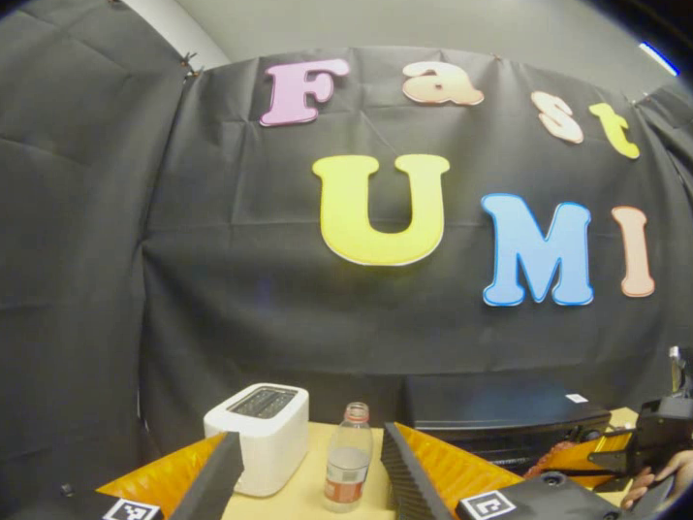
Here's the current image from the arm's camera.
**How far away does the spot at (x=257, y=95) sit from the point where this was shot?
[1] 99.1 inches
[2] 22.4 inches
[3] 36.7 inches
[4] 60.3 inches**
3

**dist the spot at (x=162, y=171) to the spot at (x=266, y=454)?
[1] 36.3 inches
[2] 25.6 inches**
1

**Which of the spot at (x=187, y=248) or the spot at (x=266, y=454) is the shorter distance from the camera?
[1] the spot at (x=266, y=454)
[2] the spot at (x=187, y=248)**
1

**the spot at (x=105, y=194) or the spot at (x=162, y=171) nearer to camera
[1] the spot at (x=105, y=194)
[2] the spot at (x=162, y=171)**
1

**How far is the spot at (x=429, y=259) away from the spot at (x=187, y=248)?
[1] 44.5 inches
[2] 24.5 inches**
2

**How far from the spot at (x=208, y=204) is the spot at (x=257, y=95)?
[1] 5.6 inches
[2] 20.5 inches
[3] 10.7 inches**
2

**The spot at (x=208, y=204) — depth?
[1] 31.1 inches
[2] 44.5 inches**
1

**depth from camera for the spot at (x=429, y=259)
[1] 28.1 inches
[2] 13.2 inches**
1

